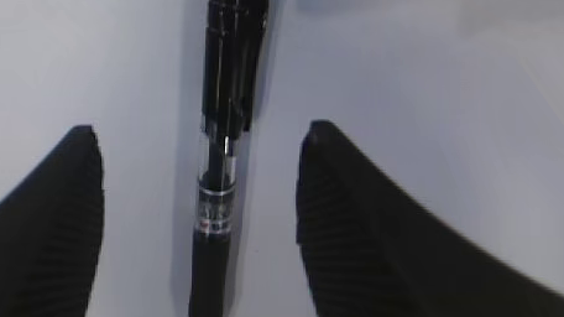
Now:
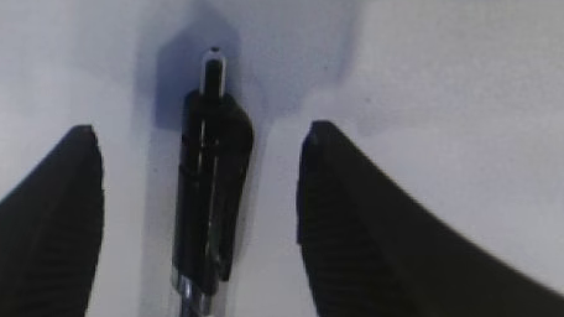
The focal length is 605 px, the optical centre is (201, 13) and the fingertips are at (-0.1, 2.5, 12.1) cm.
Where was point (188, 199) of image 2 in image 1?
[214, 56]
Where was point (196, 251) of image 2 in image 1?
[221, 100]
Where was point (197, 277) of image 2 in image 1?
[221, 122]
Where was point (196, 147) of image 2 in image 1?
[219, 8]
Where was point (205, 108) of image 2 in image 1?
out of view
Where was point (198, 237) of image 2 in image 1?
[223, 86]
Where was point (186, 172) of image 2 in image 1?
[211, 32]
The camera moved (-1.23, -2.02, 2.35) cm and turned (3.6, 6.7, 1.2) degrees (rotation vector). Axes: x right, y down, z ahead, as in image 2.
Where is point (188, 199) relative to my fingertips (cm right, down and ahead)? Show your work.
In image 1: (214, 56)
Lens distortion: small
Corrected for the turn = (214, 56) rotated by (-3.6, -6.7, -1.2) degrees = (144, 95)
Shift in y = 95 - 199 = -104 px
Pixels from centre = 95 - 13 = 82 px
Depth = (focal length * move down - pixels from centre * move ahead) / shift = (605 * (-2.02) - 82 * 2.35) / (-104) = (-1222.1 - 192.7) / (-104) = -1414.8 / (-104) = 13.6 cm
Right of the camera = (x - centre x) * depth / focal length = (188 - 201) * 13.6 / 605 = -0.3 cm
Down from the camera = (y - centre y) * depth / focal length = (199 - 13) * 13.6 / 605 = 4.2 cm
Offset = (right, down, depth) - fingertips = (-0.3, 4.2, 13.6) - (-0.1, 2.5, 12.1) = (-0.2, 1.7, 1.5) cm
Would closing now pinch that exact spot? no
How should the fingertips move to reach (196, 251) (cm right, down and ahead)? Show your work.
In image 1: (221, 100)
Lens distortion: small
Corrected for the turn = (221, 100) rotated by (-3.6, -6.7, -1.2) degrees = (152, 140)
Shift in y = 140 - 251 = -111 px
Pixels from centre = 140 - 13 = 127 px
Depth = (focal length * move down - pixels from centre * move ahead) / shift = (605 * (-2.02) - 127 * 2.35) / (-111) = (-1222.1 - 298.45) / (-111) = -1520.55 / (-111) = 13.7 cm
Right of the camera = (x - centre x) * depth / focal length = (196 - 201) * 13.7 / 605 = -0.1 cm
Down from the camera = (y - centre y) * depth / focal length = (251 - 13) * 13.7 / 605 = 5.4 cm
Offset = (right, down, depth) - fingertips = (-0.1, 5.4, 13.7) - (-0.1, 2.5, 12.1) = (0.0, 2.9, 1.6) cm
Would closing now pinch that exact spot? no
